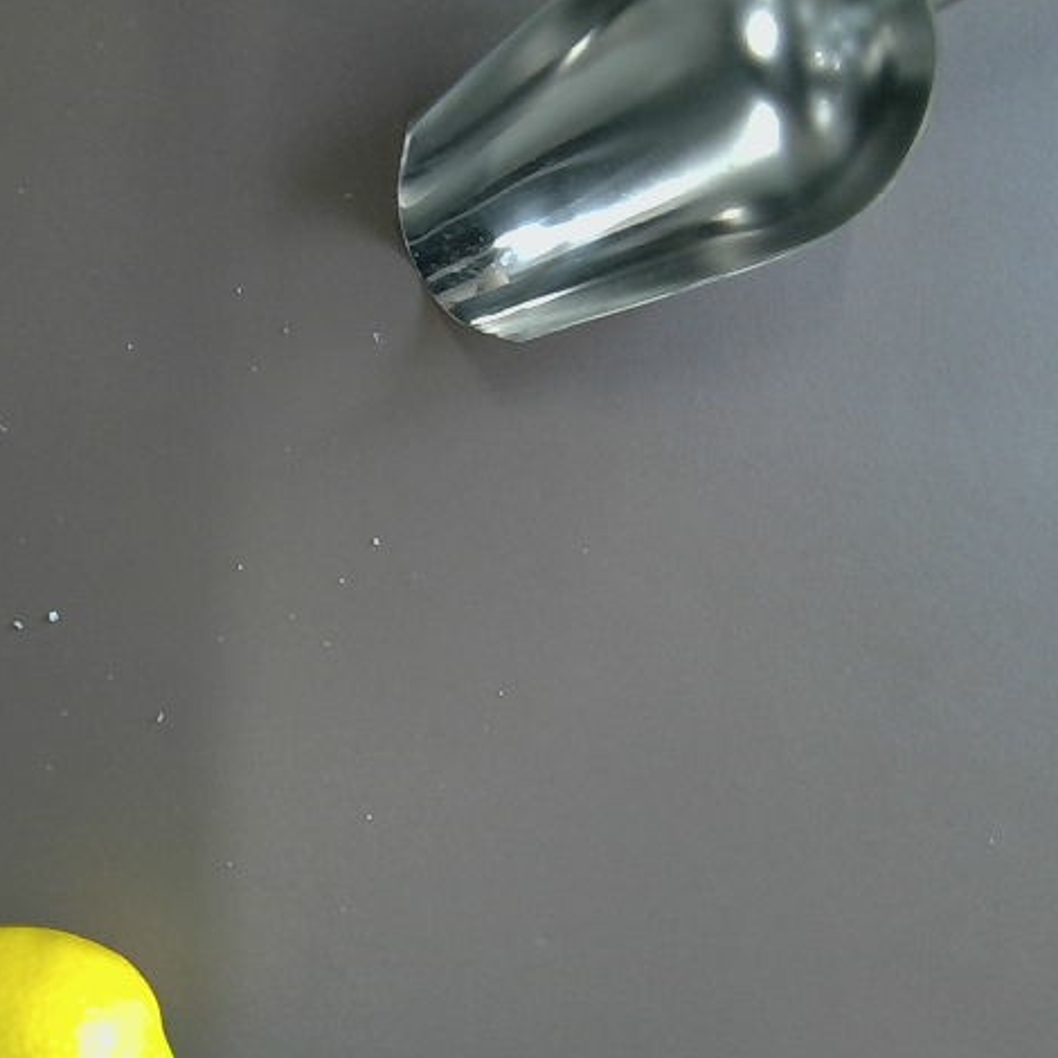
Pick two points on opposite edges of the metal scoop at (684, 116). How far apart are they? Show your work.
True span ~ 15.1 cm
Opposite edges: (398, 210), (935, 35)
Apparent span = sqrt((935 - 398)**2 + (210 - 35)**2) = 565 px
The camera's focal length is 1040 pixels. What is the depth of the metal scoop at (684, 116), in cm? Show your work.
Depth = focal length * true span / apparent span = 1040 * 15.1 / 565 = 27.8 cm
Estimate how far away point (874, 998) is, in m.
0.337
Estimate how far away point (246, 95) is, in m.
0.319
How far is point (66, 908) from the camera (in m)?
0.332
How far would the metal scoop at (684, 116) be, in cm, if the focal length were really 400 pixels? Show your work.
Depth = focal length * true span / apparent span = 400 * 15.1 / 565 = 10.7 cm
